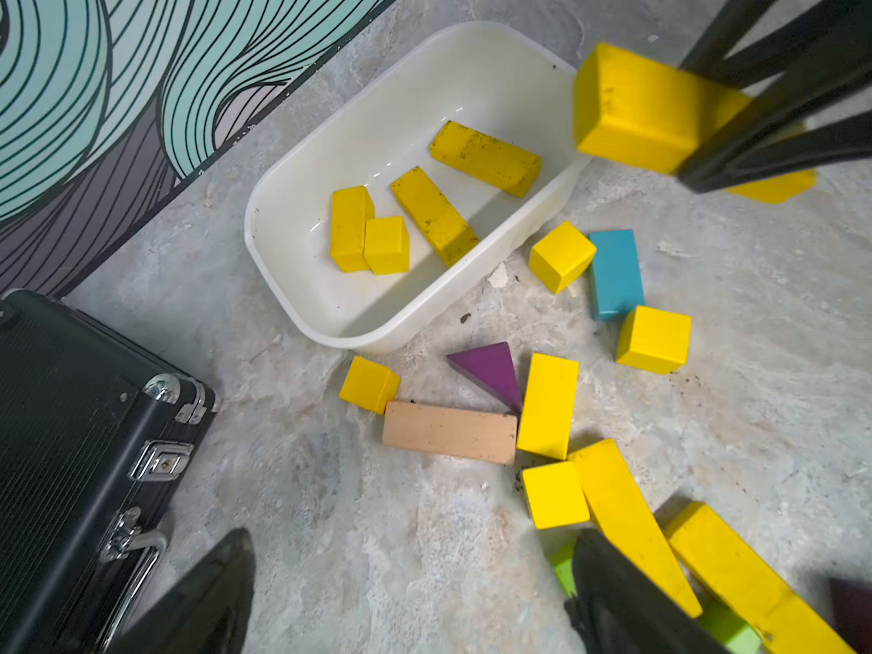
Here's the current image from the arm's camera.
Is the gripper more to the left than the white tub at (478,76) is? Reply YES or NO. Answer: YES.
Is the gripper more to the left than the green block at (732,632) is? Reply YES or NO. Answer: YES.
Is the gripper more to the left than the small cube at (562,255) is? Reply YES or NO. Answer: YES.
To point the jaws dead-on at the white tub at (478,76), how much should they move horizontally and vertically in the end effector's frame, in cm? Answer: 5.7 cm to the right, 13.0 cm up.
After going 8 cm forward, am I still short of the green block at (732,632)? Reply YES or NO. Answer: NO.
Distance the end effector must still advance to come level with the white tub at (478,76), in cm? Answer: 30.8 cm.
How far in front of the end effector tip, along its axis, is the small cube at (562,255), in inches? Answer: 7.2 in.
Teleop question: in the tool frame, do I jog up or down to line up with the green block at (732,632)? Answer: Down.
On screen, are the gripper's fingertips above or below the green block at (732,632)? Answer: Above.
